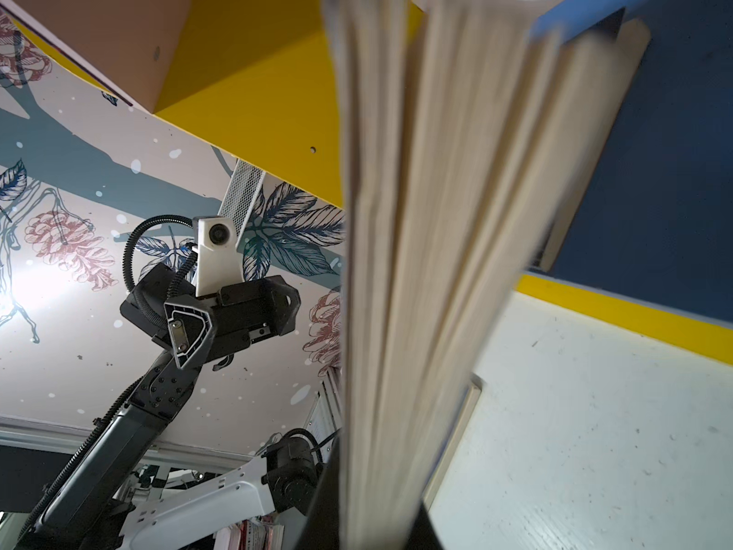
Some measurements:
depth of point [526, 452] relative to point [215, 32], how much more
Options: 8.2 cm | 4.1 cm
4.1 cm
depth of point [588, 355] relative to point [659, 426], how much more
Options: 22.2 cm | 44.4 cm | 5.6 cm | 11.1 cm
5.6 cm
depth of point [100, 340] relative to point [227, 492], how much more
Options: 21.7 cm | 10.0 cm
21.7 cm
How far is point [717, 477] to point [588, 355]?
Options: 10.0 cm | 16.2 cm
10.0 cm
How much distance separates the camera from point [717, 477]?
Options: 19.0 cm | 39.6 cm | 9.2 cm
19.0 cm
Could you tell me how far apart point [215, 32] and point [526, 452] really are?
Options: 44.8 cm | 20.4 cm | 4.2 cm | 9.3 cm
44.8 cm
